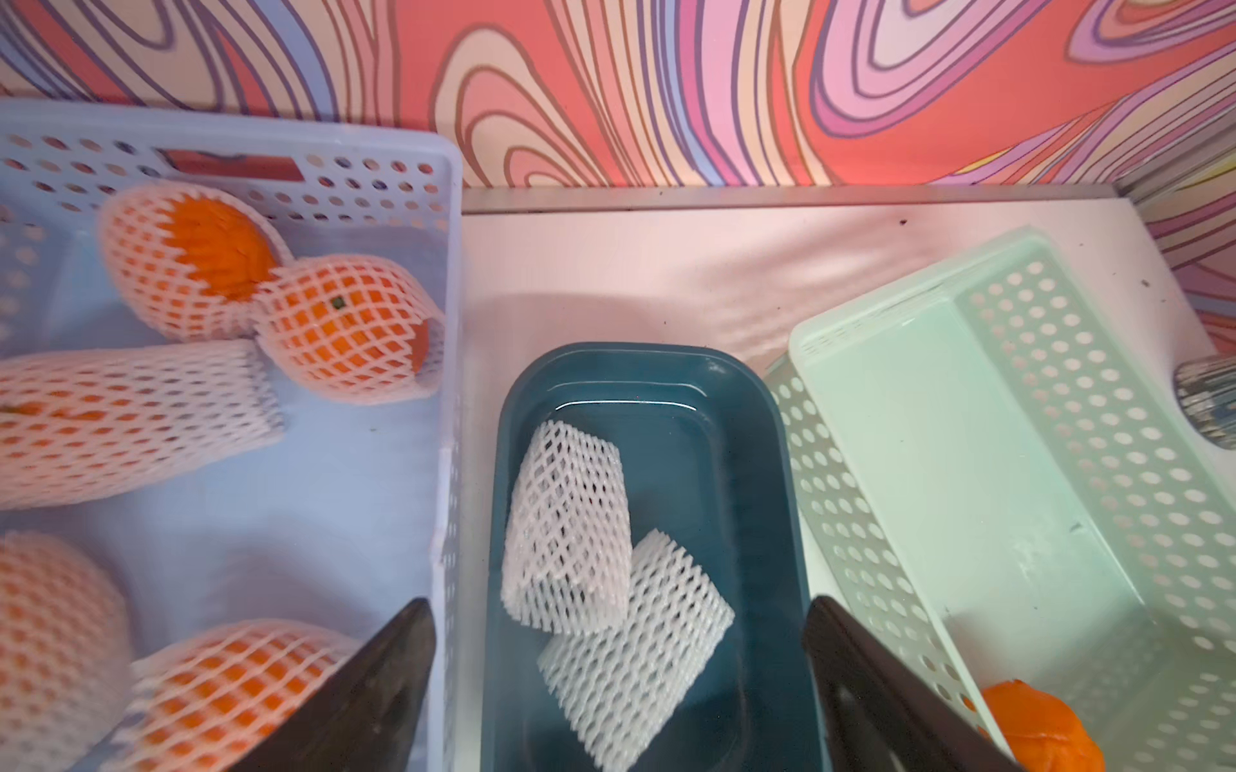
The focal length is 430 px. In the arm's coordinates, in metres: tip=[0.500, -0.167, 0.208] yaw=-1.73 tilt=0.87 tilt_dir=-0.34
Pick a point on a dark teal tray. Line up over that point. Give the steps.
Dark teal tray: pixel (735, 413)
Going straight down, the gripper lands at: (566, 589)
Error right in the image: about 0.109 m
Error up in the image: about 0.098 m
Image right, in the arm's axes = (cos(yaw), sin(yaw)) = (cos(-1.73), sin(-1.73)) = (-0.159, -0.987)
Image up, in the arm's axes = (-sin(yaw), cos(yaw)) = (0.987, -0.159)
Move = error right * image right + error up * image up = 0.109 * (-0.159, -0.987) + 0.098 * (0.987, -0.159) = (0.079, -0.123) m
New position = tip + move = (0.500, -0.167) + (0.079, -0.123) = (0.579, -0.290) m
Distance to move = sqrt(0.079^2 + (-0.123)^2) = 0.146 m
Already lined up (within 0.02 m)? 0.146 >= 0.02, so no
